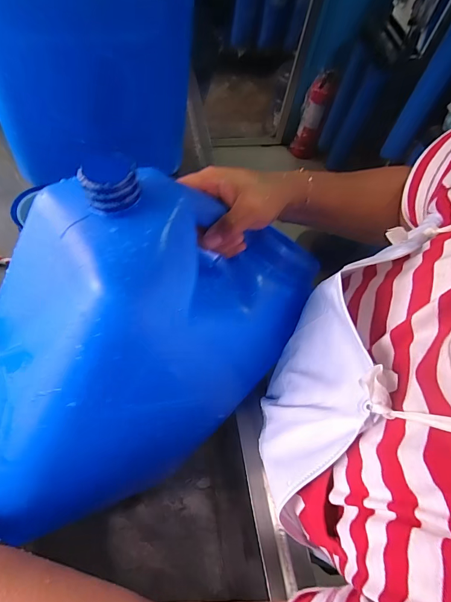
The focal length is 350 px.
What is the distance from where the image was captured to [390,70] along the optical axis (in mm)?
1707

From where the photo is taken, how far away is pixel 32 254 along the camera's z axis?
0.842ft

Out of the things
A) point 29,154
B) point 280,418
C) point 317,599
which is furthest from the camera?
point 29,154

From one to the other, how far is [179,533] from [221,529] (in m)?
0.090

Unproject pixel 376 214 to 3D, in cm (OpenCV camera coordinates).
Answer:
(16.5, -9.3, 41.8)

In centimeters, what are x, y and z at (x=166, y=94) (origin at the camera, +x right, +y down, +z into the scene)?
(-10.5, -34.4, 61.6)

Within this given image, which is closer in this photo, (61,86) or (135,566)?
(61,86)

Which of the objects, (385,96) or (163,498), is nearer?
(163,498)

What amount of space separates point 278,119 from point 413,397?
246.6cm

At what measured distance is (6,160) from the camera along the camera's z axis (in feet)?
2.501

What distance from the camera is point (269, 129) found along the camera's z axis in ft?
7.944

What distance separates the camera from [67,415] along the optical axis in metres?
0.252

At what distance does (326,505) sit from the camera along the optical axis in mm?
219

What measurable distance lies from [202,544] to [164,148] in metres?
0.816

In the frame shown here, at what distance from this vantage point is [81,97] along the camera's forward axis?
1.839 ft

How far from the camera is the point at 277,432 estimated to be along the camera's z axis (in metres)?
0.296

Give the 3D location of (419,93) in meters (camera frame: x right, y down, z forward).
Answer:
(0.705, -0.752, 1.445)

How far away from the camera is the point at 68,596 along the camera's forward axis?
0.238 m

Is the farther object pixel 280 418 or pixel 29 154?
pixel 29 154

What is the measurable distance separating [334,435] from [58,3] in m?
0.602

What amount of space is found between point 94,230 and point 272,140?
2325 mm

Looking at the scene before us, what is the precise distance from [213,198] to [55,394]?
209mm

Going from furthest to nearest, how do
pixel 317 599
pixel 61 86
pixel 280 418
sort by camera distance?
1. pixel 61 86
2. pixel 280 418
3. pixel 317 599
